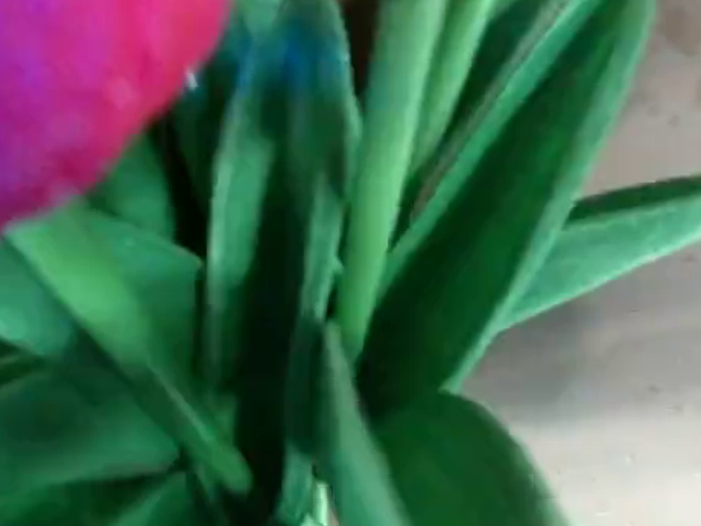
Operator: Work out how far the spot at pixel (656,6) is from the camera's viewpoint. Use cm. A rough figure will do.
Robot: About 9 cm.
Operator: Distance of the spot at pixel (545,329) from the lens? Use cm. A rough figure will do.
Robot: About 14 cm.
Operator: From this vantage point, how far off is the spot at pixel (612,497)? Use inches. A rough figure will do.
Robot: About 8 in.
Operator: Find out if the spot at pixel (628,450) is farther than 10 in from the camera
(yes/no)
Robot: No.
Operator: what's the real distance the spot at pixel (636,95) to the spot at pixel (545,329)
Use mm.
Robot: About 62 mm.
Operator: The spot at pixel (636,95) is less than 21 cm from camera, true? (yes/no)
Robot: Yes.
